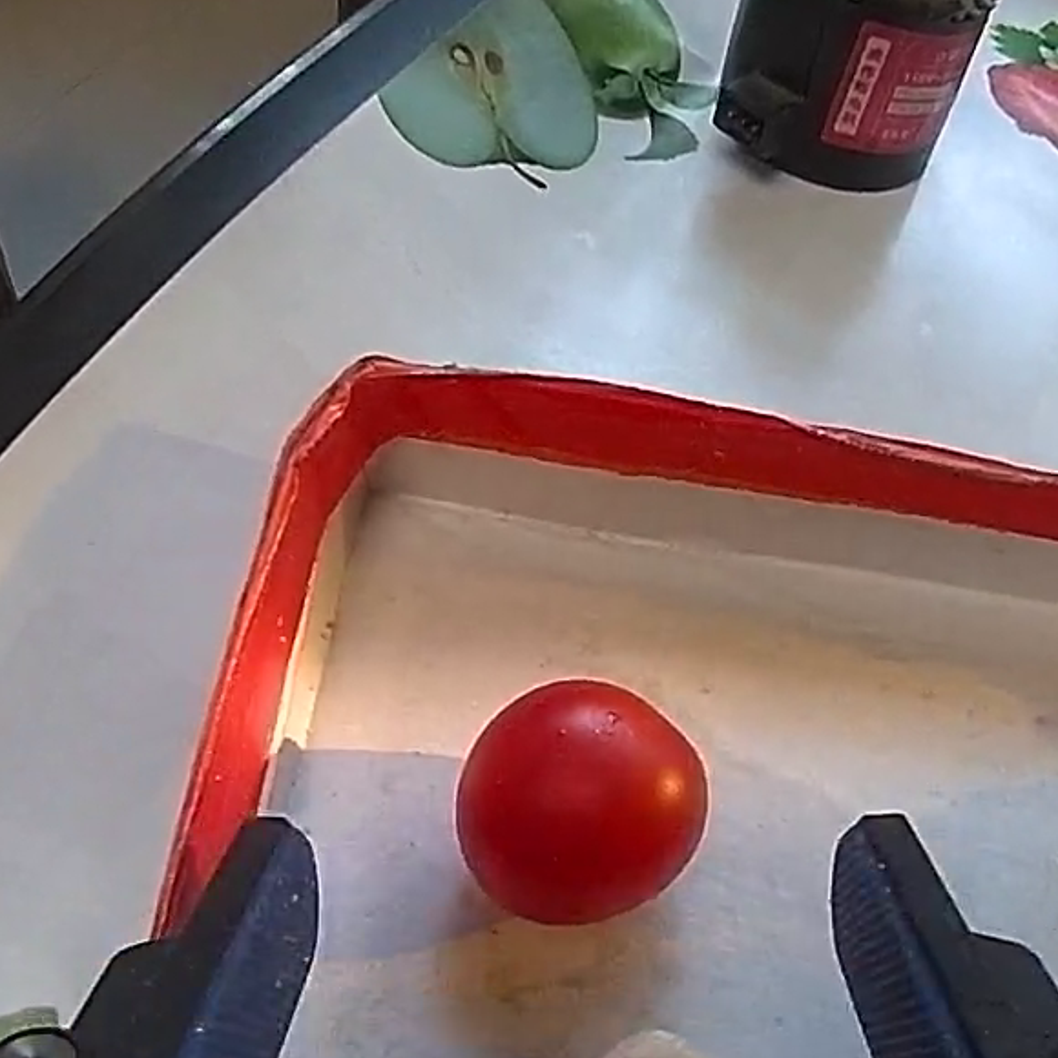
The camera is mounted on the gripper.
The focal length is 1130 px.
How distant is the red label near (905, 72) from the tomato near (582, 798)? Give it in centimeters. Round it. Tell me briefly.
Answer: roughly 18 cm
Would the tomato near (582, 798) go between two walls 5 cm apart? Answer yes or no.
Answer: yes
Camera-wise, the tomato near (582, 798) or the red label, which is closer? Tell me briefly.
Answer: The tomato is in front.
